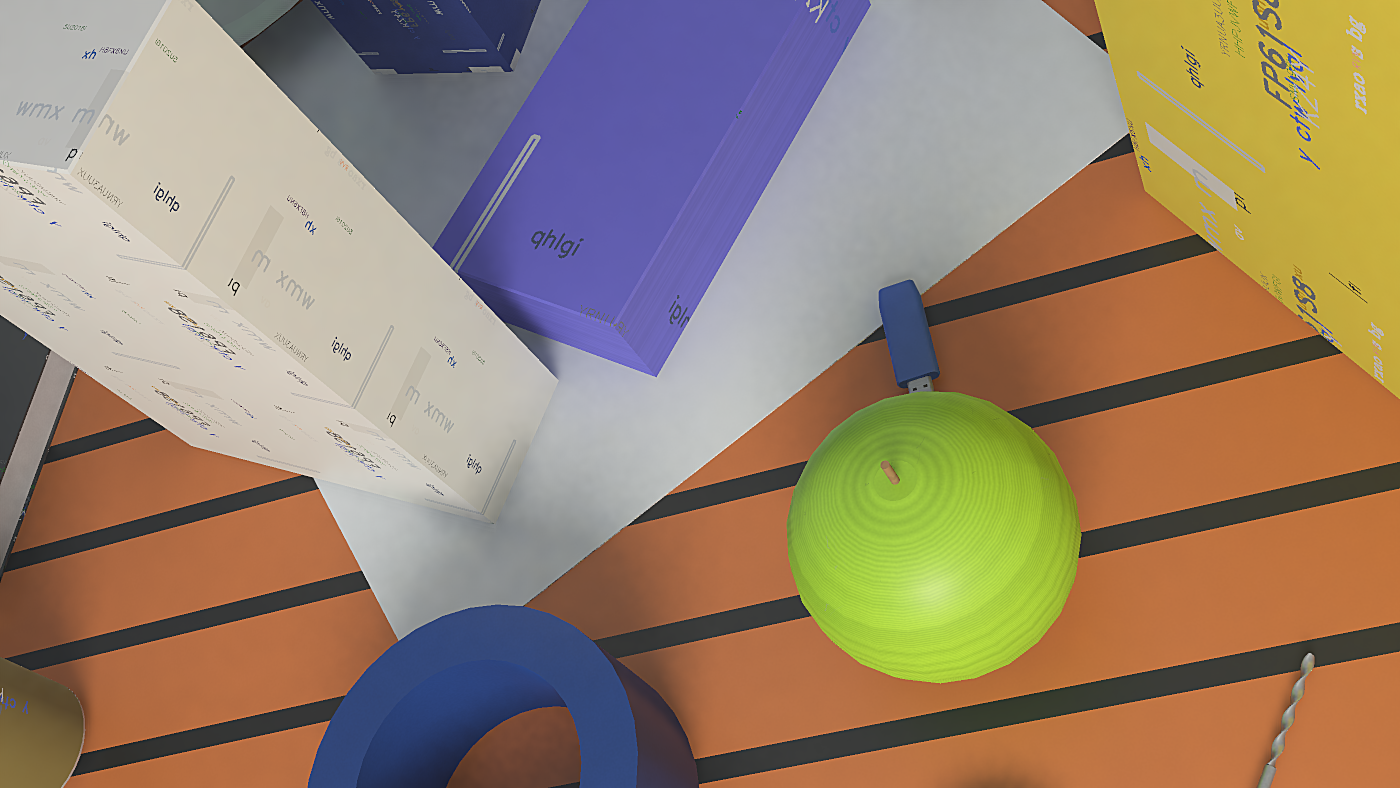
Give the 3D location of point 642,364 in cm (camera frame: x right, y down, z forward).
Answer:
(-2.0, -1.0, 57.3)

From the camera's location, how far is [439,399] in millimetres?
536

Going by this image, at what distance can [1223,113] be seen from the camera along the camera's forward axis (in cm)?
43.8

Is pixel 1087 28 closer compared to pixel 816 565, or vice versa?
pixel 816 565

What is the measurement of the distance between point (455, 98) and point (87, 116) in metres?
0.294

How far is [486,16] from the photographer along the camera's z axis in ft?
2.166

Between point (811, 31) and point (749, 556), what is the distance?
0.651ft

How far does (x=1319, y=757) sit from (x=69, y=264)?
0.379 m

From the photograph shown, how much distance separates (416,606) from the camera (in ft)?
1.880

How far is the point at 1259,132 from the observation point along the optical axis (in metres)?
0.426

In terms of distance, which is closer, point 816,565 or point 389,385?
point 816,565

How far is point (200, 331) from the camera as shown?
485 mm

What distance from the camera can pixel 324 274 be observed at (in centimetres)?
48.0

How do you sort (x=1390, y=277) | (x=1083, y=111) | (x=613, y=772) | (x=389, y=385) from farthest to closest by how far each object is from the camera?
(x=1083, y=111) > (x=389, y=385) > (x=613, y=772) > (x=1390, y=277)

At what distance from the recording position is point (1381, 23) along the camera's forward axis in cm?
33.5

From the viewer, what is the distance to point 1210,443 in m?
0.491

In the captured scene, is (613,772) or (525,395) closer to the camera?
(613,772)

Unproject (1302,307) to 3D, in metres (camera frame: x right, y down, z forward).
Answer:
(0.183, -0.026, 0.490)

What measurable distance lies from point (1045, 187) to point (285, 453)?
291 millimetres

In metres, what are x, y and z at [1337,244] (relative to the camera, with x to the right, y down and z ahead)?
(0.171, -0.040, 0.434)

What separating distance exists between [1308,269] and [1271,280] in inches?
1.26

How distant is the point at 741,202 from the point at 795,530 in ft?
0.564

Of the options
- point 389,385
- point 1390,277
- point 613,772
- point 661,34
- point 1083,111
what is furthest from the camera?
point 661,34
